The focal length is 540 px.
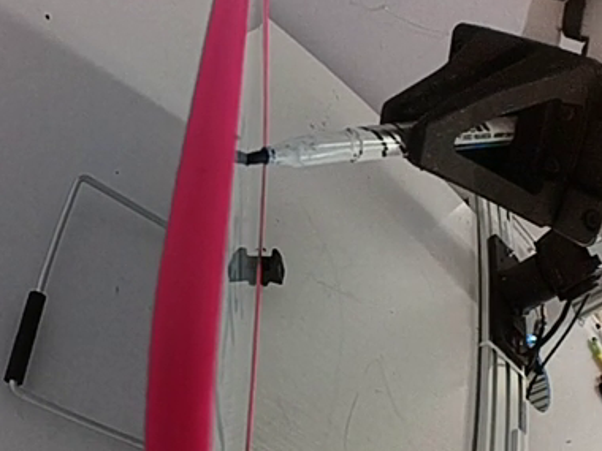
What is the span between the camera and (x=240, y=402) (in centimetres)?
34.4

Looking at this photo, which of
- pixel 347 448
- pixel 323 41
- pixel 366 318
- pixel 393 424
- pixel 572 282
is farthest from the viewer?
pixel 323 41

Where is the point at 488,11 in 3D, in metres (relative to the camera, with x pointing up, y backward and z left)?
(0.277, -0.646, -0.252)

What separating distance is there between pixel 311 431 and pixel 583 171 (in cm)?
26.6

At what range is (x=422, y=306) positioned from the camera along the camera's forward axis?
0.559 meters

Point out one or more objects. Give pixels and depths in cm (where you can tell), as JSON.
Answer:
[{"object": "wire stand", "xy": [26, 337]}, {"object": "white marker", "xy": [336, 144], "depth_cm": 15.1}]

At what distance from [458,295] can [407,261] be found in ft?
0.314

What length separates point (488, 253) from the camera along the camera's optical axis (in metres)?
0.724

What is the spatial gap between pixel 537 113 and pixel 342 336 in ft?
0.978

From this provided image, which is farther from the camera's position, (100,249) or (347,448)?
(347,448)

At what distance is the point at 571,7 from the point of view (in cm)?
19.7

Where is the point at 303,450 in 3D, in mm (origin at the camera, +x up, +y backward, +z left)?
(-158, -359, -5)

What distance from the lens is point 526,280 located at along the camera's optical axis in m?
0.658

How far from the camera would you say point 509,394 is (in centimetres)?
57.4

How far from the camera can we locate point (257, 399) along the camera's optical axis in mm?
356

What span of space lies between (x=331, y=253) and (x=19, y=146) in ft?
0.944

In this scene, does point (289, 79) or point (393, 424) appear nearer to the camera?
point (393, 424)

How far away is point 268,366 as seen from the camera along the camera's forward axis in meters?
0.378
